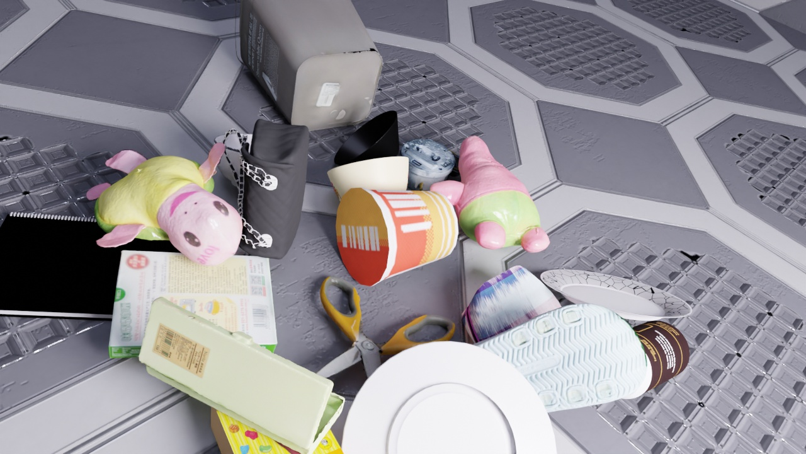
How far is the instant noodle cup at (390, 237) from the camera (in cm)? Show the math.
Edges: (336, 236), (458, 236)
Actual size ≈ 16.0 cm
Size in pixels = 458 − 336 = 122 px
Focal length ≈ 580 px
Depth = focal length × actual size ÷ size in pixels = 580 × 16.0 ÷ 122 = 76.1 cm
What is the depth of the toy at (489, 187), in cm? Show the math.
Edges: (459, 151), (547, 246)
Actual size ≈ 19.3 cm
Size in pixels = √((547 − 459)² + (246 − 151)²) = 129 px
Depth = focal length × actual size ÷ size in pixels = 580 × 19.3 ÷ 129 = 86.8 cm
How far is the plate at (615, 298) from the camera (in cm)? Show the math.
Edges: (542, 272), (687, 316)
Actual size ≈ 19.8 cm
Size in pixels = √((687 − 542)² + (316 − 272)²) = 152 px
Depth = focal length × actual size ÷ size in pixels = 580 × 19.8 ÷ 152 = 75.6 cm
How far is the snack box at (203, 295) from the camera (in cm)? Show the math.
Edges: (113, 305), (273, 305)
Actual size ≈ 18.1 cm
Size in pixels = 273 − 113 = 160 px
Depth = focal length × actual size ÷ size in pixels = 580 × 18.1 ÷ 160 = 65.6 cm
